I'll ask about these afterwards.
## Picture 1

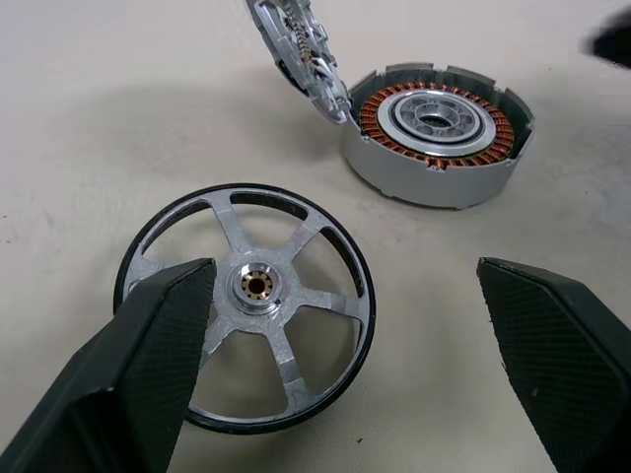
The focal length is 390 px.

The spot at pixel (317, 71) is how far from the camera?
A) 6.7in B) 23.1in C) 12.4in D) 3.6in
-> A
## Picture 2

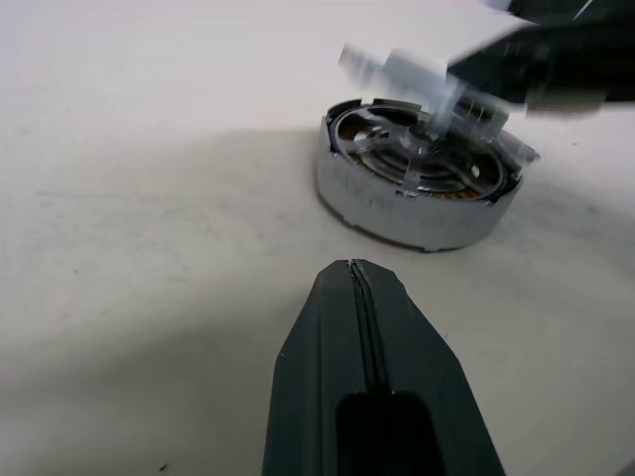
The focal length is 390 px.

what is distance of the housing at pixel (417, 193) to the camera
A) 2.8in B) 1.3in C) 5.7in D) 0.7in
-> C
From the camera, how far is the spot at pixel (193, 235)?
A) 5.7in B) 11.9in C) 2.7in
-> A
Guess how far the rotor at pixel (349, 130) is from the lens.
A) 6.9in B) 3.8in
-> A
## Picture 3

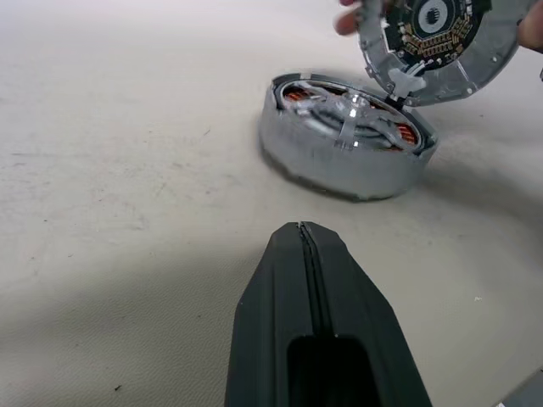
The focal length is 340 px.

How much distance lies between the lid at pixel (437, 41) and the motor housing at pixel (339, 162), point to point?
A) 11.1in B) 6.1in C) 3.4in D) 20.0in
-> C
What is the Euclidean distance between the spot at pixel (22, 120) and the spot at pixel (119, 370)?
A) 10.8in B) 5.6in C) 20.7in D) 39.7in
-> B
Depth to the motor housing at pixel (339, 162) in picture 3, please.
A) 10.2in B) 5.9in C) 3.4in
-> B
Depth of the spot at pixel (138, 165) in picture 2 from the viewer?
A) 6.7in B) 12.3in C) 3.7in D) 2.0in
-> A
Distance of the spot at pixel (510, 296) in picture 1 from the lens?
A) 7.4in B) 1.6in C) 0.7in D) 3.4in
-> D
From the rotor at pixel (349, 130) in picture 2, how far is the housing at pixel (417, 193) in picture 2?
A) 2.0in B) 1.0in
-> A
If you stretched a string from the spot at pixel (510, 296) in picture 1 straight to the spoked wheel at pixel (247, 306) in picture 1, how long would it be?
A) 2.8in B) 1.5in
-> A
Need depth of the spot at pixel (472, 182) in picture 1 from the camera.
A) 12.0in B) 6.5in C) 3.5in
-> B
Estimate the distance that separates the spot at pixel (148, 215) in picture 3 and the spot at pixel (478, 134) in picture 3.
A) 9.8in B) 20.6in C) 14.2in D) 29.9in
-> A
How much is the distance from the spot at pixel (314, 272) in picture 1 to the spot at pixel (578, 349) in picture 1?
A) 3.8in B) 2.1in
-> A
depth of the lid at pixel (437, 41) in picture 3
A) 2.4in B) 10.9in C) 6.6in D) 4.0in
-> C
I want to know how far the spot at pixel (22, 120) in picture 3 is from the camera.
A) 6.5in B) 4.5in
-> A
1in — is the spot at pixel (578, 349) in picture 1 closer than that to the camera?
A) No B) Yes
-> A
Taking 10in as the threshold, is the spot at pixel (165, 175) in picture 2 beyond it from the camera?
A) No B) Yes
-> A
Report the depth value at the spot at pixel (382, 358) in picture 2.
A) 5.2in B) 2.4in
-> B
